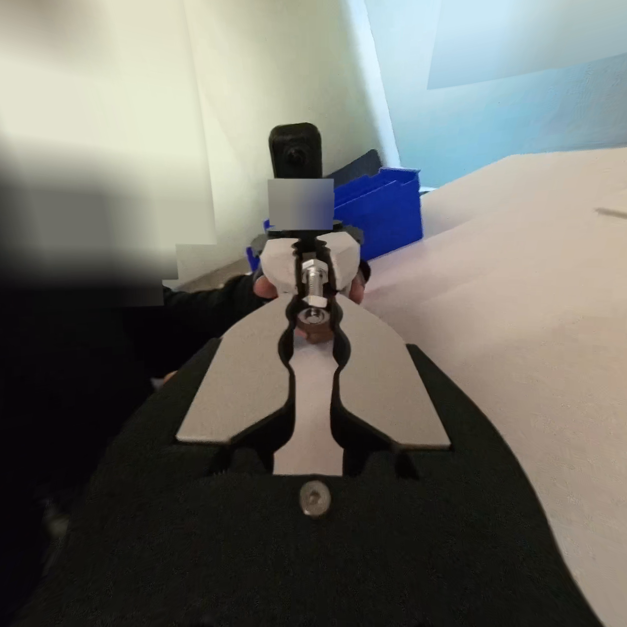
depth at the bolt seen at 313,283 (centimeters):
14.7
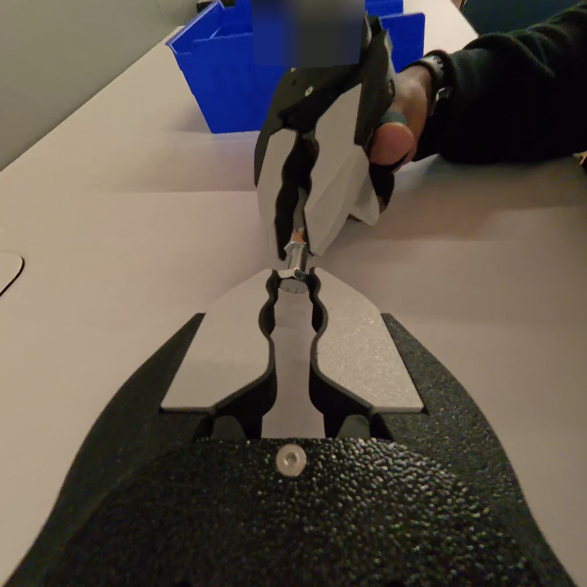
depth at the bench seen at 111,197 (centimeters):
31.1
